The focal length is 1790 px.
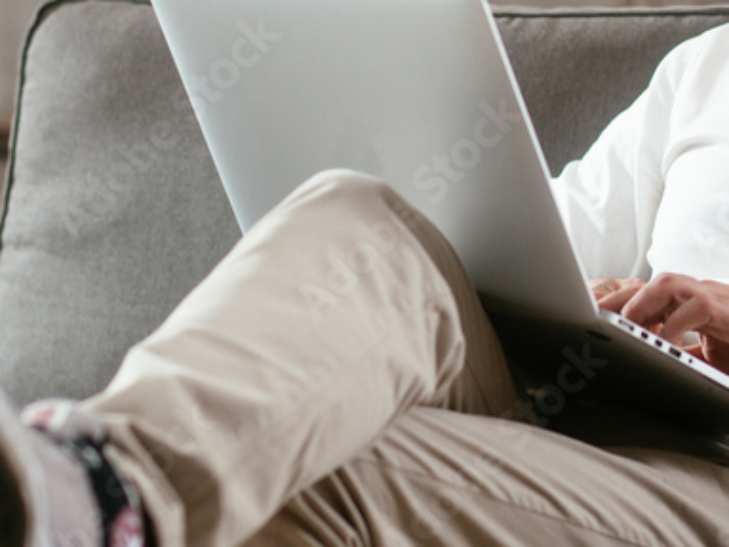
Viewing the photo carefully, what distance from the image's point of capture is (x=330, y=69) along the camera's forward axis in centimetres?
127

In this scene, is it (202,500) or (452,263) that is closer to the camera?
(202,500)

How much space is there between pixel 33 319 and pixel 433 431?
30.3 inches

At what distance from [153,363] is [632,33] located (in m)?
0.89

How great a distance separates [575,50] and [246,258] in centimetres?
73

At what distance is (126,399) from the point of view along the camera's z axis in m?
0.96

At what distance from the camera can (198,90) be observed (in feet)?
4.65

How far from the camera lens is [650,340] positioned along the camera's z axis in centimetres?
113

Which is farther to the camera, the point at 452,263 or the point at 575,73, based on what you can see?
the point at 575,73

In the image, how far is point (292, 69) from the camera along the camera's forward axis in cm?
130

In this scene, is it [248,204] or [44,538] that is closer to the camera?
[44,538]

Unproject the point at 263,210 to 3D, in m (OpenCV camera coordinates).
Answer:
(-0.08, -0.05, 1.51)

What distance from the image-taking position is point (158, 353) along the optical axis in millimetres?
1008

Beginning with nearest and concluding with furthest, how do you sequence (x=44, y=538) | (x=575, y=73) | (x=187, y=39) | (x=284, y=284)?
(x=44, y=538) < (x=284, y=284) < (x=187, y=39) < (x=575, y=73)

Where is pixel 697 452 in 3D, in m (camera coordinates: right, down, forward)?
(0.25, 0.14, 1.35)

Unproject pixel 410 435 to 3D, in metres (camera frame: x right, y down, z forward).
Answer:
(0.03, 0.10, 1.14)

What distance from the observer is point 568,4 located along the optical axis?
10.5ft

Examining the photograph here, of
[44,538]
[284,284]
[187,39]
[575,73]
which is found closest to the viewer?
[44,538]

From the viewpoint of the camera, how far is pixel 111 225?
1.81 metres

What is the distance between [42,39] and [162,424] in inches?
41.0

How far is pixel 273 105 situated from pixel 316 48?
116 mm

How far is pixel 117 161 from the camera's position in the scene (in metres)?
1.83

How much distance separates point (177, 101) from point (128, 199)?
0.11 meters
